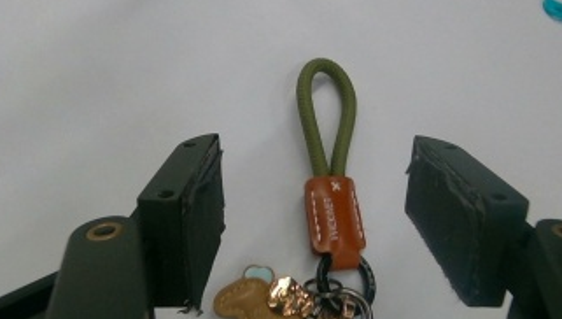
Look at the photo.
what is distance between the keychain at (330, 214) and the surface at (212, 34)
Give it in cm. ~11.6 centimetres.
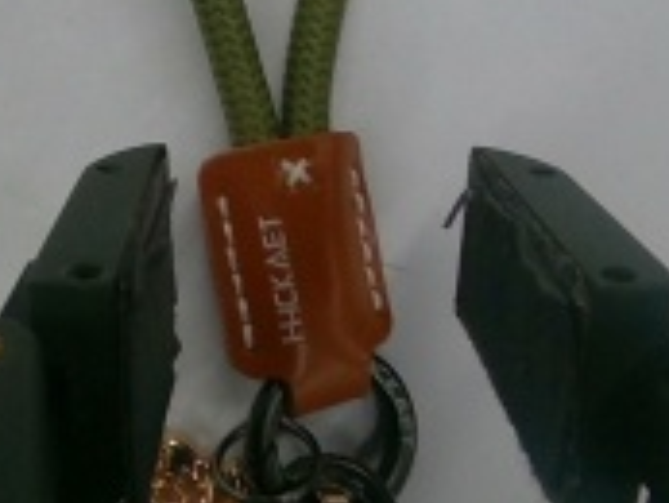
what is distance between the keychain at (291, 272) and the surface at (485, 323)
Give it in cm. ~2.8 centimetres.
